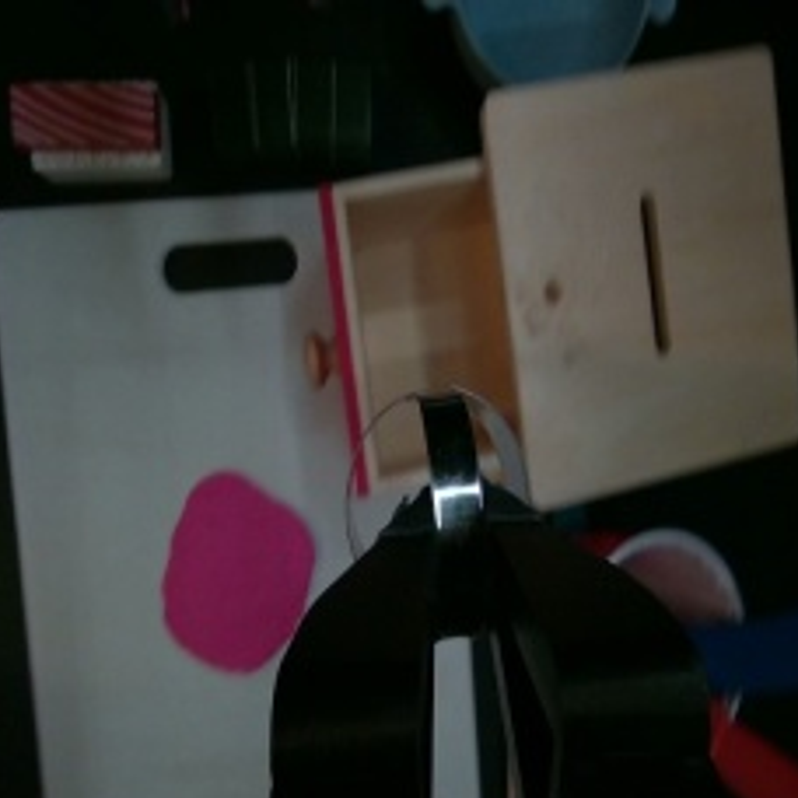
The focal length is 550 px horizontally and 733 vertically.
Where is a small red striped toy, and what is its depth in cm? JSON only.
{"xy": [92, 117], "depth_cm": 31.0}
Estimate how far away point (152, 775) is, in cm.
34.7
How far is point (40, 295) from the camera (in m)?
0.326
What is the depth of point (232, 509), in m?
0.345
